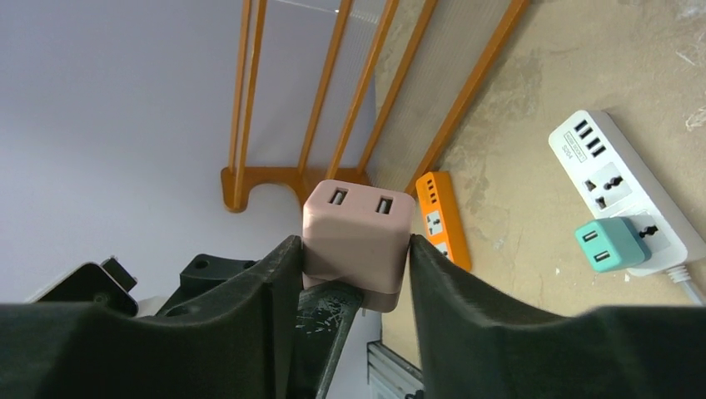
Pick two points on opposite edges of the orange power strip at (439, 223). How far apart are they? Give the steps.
True size ≈ 5.3 cm
Opposite edges: (426, 227), (460, 219)
Size in the image = sqrt((460 - 426)^2 + (227 - 219)^2) = 35 px
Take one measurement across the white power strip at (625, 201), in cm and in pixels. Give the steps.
True size ≈ 15.6 cm
Opposite edges: (564, 121), (673, 265)
Size in the image = sqrt((673 - 564)^2 + (265 - 121)^2) = 181 px
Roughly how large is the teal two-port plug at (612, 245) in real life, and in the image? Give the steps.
True size ≈ 4.1 cm
Opposite edges: (600, 219), (624, 268)
Size in the image = sqrt((624 - 600)^2 + (268 - 219)^2) = 55 px
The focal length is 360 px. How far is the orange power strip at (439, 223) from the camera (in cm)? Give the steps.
Depth = focal length * true size / size in the image = 360 * 5.3 / 35 = 54.5 cm
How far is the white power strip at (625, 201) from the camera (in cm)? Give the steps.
Depth = focal length * true size / size in the image = 360 * 15.6 / 181 = 31.0 cm
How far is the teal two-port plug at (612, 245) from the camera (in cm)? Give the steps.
Depth = focal length * true size / size in the image = 360 * 4.1 / 55 = 26.8 cm
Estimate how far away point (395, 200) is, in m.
0.139
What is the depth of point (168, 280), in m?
0.640
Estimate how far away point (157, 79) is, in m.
0.630
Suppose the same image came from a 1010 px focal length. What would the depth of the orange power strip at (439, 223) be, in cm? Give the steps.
Depth = focal length * true size / size in the image = 1010 * 5.3 / 35 = 152.9 cm
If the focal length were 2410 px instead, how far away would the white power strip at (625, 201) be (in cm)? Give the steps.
Depth = focal length * true size / size in the image = 2410 * 15.6 / 181 = 207.7 cm
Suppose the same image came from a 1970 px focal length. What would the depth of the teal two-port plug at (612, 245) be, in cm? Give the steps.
Depth = focal length * true size / size in the image = 1970 * 4.1 / 55 = 146.9 cm
